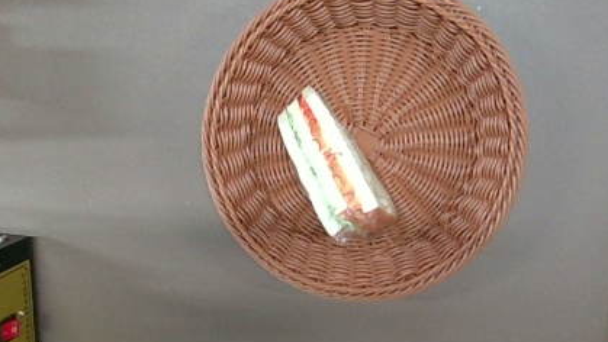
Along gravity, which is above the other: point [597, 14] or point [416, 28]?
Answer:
Point [416, 28] is higher.
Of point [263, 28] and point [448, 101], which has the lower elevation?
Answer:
Point [448, 101] is lower.
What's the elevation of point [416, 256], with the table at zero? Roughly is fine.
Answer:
It's 3 centimetres up.
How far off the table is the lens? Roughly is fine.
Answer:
It's 57 centimetres up.
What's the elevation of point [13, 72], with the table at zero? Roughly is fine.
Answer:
It's 0 centimetres up.
